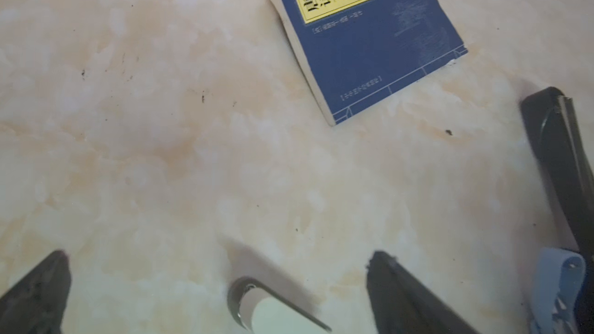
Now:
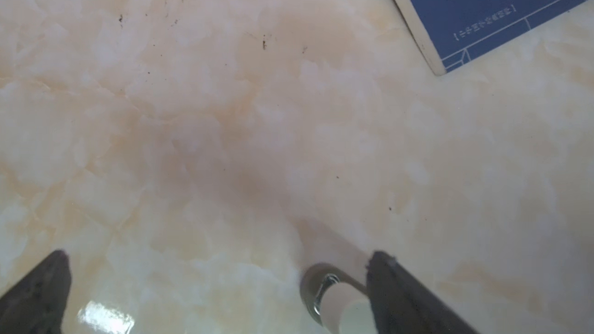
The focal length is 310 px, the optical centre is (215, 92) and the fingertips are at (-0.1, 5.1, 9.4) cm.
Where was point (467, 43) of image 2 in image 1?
[350, 102]
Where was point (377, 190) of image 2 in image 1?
[287, 216]
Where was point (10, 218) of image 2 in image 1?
out of view
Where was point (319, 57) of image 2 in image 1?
[246, 110]
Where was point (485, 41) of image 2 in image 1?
[362, 101]
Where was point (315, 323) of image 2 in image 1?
[239, 326]
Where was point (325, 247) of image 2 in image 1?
[248, 263]
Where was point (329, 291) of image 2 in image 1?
[245, 297]
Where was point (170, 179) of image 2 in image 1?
[121, 211]
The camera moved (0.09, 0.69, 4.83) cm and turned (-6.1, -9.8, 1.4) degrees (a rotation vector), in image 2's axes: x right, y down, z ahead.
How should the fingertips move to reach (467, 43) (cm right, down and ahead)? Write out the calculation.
Match in image 1: (350, 102)
Lens distortion: small
With the camera's turn undone = (350, 102) rotated by (6.1, 9.8, -1.4) degrees = (419, 64)
Shift in x = 419 − 467 = -48 px
Pixels from centre = 419 − 215 = 204 px
Depth = (focal length × move right − pixels from centre × move ahead) / shift = (310 × 0.09 − 204 × 4.83) / (-48) = (27.9 − 985.32) / (-48) = -957.42 / (-48) = 19.9 cm
Right of the camera ≈ 16.3 cm
Down from the camera ≈ -3.0 cm
Offset = (right, down, depth) − fingertips = (16.3, -3.0, 19.9) − (-0.1, 5.1, 9.4) = (16.4, -8.1, 10.5) cm
Would the fingertips close on that exact spot? no
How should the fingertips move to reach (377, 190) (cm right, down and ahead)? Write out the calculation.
Match in image 1: (287, 216)
Lens distortion: small
With the camera's turn undone = (287, 216) rotated by (6.1, 9.8, -1.4) degrees = (345, 182)
Shift in x = 345 − 377 = -32 px
Pixels from centre = 345 − 215 = 130 px
Depth = (focal length × move right − pixels from centre × move ahead) / shift = (310 × 0.09 − 130 × 4.83) / (-32) = (27.9 − 627.9) / (-32) = -600 / (-32) = 18.8 cm
Right of the camera ≈ 9.9 cm
Down from the camera ≈ 5.6 cm
Offset = (right, down, depth) − fingertips = (9.9, 5.6, 18.8) − (-0.1, 5.1, 9.4) = (10.0, 0.5, 9.4) cm
Would the fingertips close on that exact spot? no
